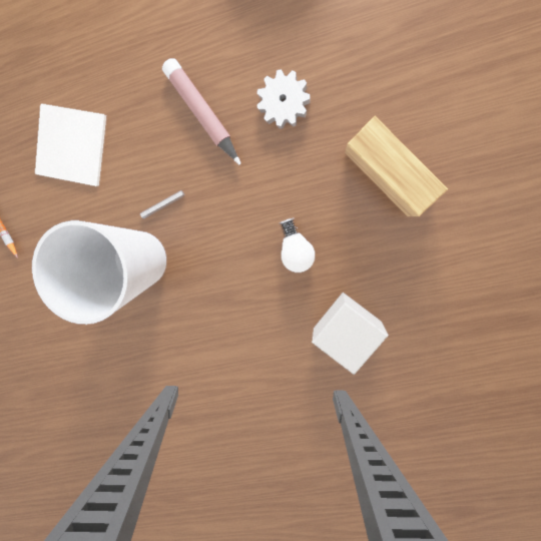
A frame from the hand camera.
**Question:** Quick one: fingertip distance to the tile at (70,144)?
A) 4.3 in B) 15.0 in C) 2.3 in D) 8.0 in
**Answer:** B)

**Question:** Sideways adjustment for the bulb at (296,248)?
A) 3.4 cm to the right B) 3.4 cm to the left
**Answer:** A)

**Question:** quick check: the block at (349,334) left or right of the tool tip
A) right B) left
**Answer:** A)

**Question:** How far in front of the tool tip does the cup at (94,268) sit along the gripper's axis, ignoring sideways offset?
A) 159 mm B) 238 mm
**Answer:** B)

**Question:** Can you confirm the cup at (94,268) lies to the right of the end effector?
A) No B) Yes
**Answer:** A)

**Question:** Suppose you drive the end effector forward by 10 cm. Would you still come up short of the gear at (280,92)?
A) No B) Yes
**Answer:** B)

